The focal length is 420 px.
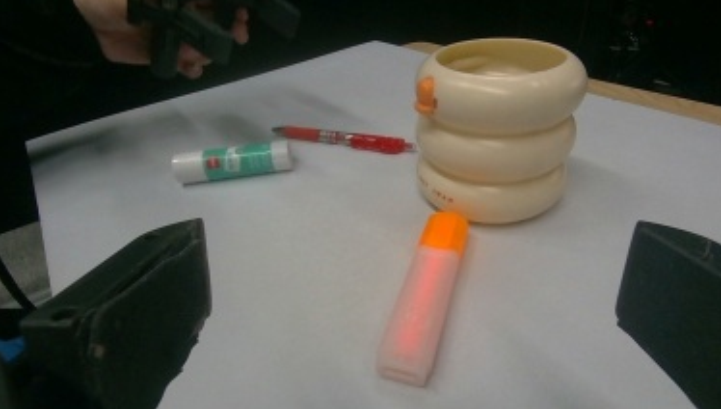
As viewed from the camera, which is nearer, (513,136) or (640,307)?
(640,307)

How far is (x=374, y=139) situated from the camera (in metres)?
0.376

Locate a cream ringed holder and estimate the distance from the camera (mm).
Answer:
(498,126), 231 mm

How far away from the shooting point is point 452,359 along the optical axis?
0.648 ft

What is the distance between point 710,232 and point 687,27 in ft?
5.986

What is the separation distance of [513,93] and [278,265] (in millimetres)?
171

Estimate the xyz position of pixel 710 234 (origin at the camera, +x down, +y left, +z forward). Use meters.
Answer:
(0.018, -0.213, 0.248)

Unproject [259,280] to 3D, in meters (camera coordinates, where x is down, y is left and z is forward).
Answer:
(0.046, 0.061, 0.256)

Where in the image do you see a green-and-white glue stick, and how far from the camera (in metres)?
(232, 161), 0.348 metres

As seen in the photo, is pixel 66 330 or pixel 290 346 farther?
pixel 290 346

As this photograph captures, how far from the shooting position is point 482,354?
0.651 ft

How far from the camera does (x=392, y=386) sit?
0.623 feet

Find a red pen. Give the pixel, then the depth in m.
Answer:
[346,137], 0.389 m

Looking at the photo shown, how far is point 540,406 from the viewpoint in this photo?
175 millimetres

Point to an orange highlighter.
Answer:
(425, 292)

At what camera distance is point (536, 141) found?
237 mm

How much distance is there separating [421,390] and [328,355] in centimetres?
4.8

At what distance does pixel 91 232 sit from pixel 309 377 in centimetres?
22.2

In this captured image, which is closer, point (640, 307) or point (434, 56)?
point (640, 307)

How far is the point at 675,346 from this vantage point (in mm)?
73

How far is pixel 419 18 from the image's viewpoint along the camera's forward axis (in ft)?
4.513
